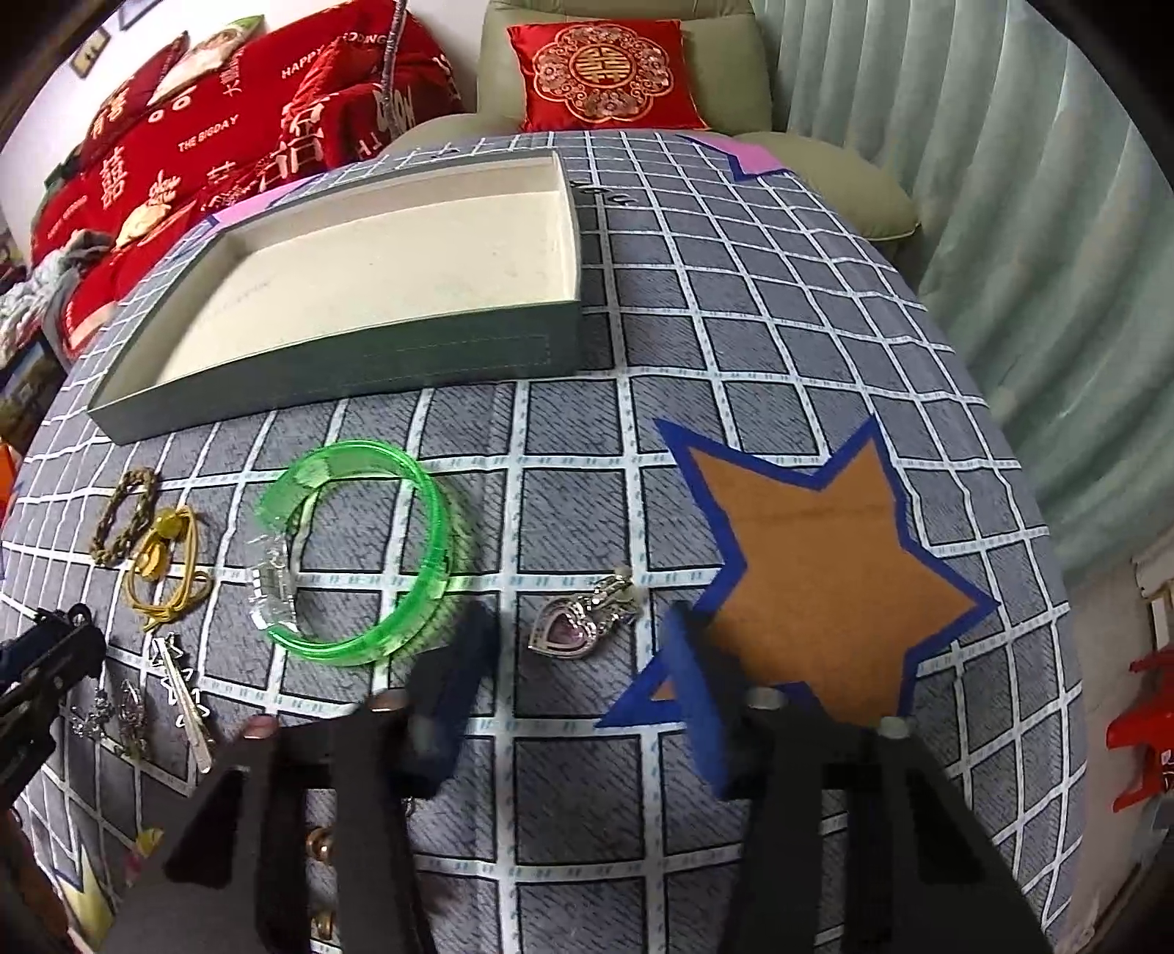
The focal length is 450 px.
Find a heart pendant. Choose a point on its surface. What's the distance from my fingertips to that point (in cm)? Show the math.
Where the fingertips would meet: pixel (578, 626), depth ≈ 12.9 cm
Heart pendant: pixel (579, 624), depth ≈ 12.6 cm
Ahead = object depth - fingertip depth = 12.6 - 12.9 = -0.3 cm
Right of the fingertips ≈ 0.0 cm
Down from the fingertips ≈ -0.1 cm
Straight-line distance = √(ahead² + right² + down²) = √((-0.3)² + 0.0² + (-0.1)²) = 0.3 cm
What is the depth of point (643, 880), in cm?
8.9
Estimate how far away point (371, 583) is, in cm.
13.3
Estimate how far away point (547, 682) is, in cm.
11.9
